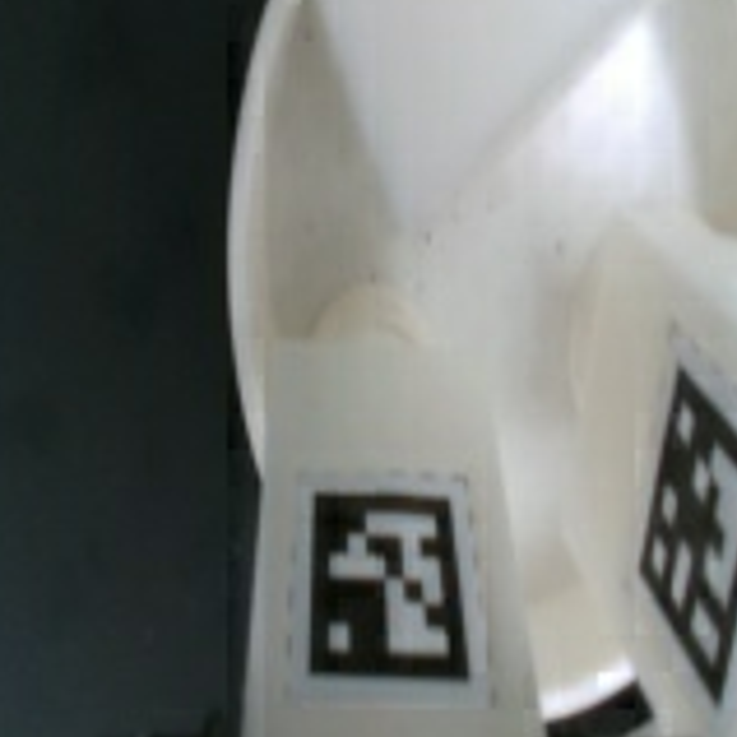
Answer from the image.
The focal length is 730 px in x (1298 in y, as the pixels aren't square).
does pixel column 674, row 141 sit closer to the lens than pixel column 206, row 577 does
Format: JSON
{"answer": true}

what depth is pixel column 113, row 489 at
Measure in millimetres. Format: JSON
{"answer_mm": 178}

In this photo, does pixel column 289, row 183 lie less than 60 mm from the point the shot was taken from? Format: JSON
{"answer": false}

